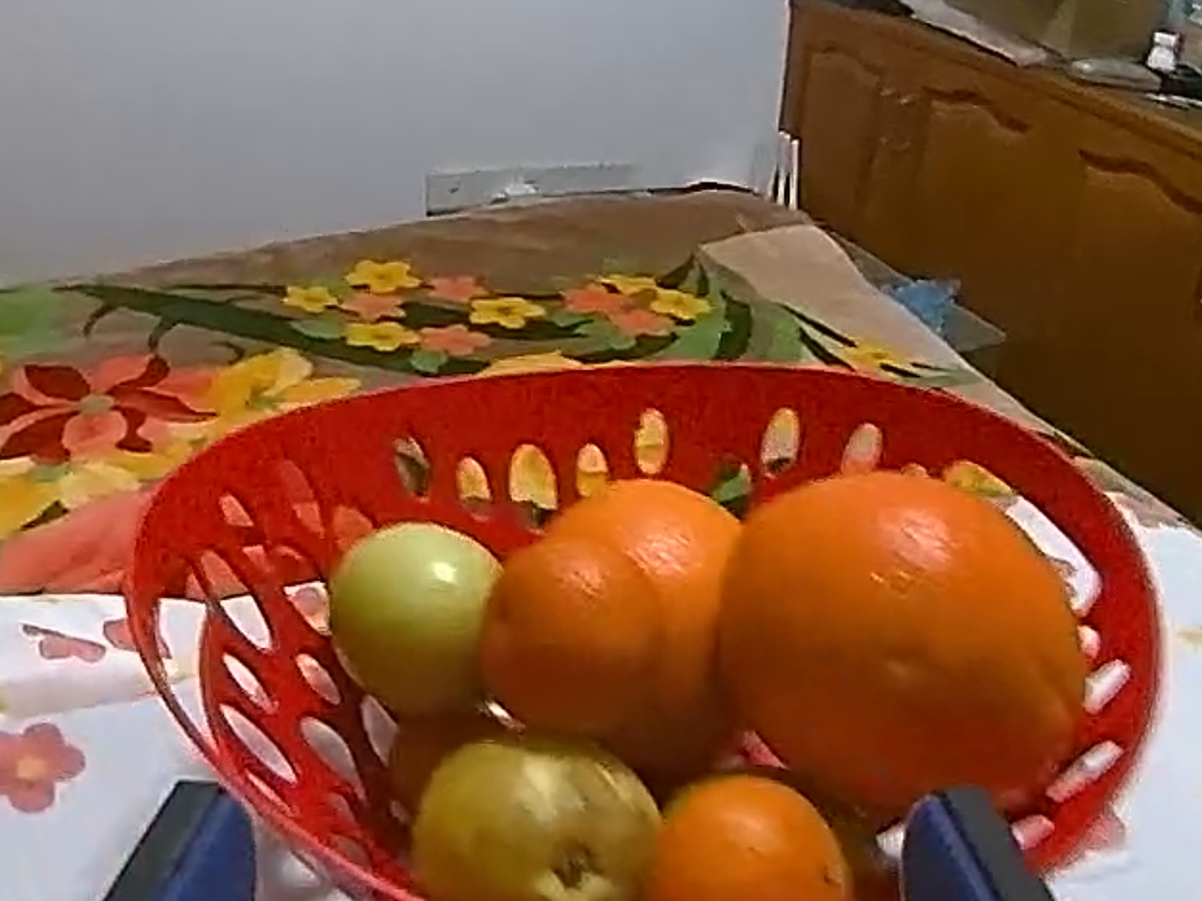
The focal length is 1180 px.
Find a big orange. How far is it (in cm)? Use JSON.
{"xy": [898, 637], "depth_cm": 23.4}
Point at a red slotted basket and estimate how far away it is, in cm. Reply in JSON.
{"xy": [248, 524], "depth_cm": 30.6}
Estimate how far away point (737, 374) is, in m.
0.368
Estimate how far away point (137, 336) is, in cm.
116.8
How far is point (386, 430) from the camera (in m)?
0.343
